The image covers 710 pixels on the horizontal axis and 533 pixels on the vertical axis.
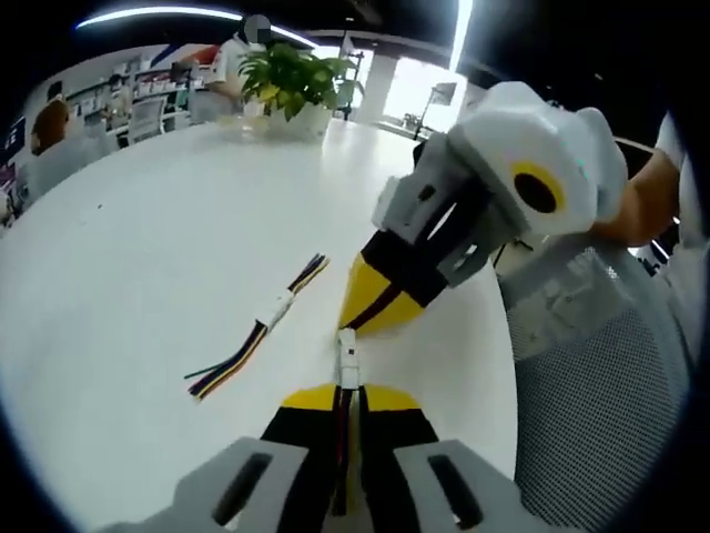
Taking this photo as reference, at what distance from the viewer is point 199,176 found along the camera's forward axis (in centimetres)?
31.6

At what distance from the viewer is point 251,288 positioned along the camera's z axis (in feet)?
0.574

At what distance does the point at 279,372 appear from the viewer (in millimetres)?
131

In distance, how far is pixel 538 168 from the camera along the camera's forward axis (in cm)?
6.3

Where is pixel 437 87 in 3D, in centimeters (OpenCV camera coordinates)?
(109.5, -241.3, 211.5)

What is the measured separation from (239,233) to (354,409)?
0.198 m

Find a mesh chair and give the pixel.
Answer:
(588,378)

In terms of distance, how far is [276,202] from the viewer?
0.287 m

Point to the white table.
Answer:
[133, 244]

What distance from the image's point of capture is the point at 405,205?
0.394 feet

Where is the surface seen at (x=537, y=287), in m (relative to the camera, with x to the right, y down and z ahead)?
(0.237, 0.014, 0.231)

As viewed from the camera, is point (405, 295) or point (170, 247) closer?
point (405, 295)

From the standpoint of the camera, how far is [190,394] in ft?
0.333

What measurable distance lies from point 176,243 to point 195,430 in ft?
0.592

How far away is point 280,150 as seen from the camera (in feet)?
1.608

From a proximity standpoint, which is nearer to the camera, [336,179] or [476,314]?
[476,314]

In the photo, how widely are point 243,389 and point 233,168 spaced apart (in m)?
0.389

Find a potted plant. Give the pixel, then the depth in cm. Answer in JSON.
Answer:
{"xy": [291, 83], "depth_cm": 46.0}

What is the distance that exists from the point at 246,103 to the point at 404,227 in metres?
0.803
